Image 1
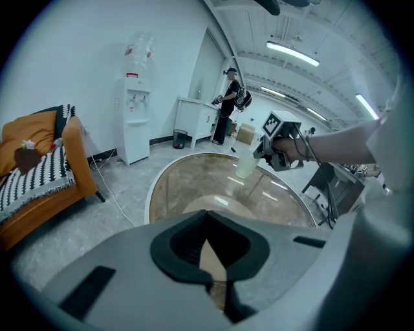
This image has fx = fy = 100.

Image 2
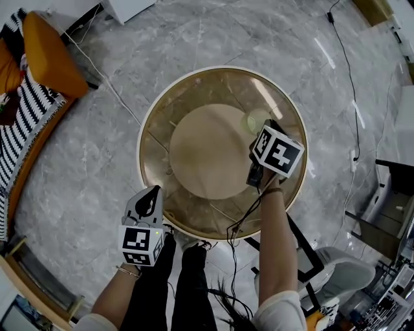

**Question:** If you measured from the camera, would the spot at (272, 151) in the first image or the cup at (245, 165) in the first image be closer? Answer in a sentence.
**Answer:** The spot at (272, 151) in the first image and the cup at (245, 165) in the first image differ in depth, and the closer of them is the spot at (272, 151) in the first image.

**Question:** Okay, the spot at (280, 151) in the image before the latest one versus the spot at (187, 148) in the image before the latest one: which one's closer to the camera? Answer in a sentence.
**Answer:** Weighing the spot at (280, 151) in the image before the latest one against the spot at (187, 148) in the image before the latest one for camera distance, the nearer is the spot at (280, 151) in the image before the latest one.

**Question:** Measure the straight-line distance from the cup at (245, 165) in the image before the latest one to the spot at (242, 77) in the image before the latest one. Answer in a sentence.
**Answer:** As the crow flies, the cup at (245, 165) in the image before the latest one to the spot at (242, 77) in the image before the latest one is 17.6 feet.

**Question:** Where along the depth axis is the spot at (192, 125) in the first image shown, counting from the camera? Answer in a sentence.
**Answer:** In camera coordinates, the spot at (192, 125) in the first image shown has a depth of 5.1 feet.

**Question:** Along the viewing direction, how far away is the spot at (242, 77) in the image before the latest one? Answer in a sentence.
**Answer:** Judging by eye, the spot at (242, 77) in the image before the latest one is 11.6 feet from the camera.

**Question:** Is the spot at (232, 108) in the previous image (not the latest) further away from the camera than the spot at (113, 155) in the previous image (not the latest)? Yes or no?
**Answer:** yes

